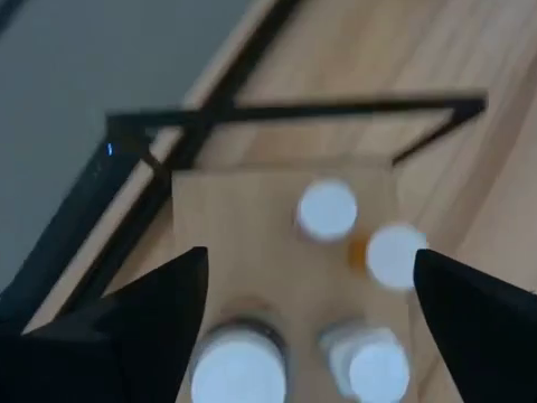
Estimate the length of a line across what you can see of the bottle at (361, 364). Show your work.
True span ≈ 4.9 cm
Edge pixels: (333, 376), (403, 348)
Span in pixels = √((403 − 333)² + (376 − 348)²) = 75 px
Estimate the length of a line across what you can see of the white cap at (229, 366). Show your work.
True span ≈ 4.6 cm
Edge pixels: (196, 366), (284, 366)
Span in pixels = 284 − 196 = 88 px
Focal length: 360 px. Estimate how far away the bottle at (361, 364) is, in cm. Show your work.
Distance = focal length × true span ÷ span in pixels = 360 × 4.9 ÷ 75 = 23.5 cm
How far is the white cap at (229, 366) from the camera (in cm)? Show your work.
Distance = focal length × true span ÷ span in pixels = 360 × 4.6 ÷ 88 = 18.8 cm
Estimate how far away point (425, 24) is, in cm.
39.7
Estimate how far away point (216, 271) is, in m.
0.305
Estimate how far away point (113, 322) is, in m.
0.061
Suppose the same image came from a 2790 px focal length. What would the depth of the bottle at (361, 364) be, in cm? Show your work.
Distance = focal length × true span ÷ span in pixels = 2790 × 4.9 ÷ 75 = 182.3 cm
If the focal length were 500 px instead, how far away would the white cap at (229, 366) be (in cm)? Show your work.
Distance = focal length × true span ÷ span in pixels = 500 × 4.6 ÷ 88 = 26.1 cm
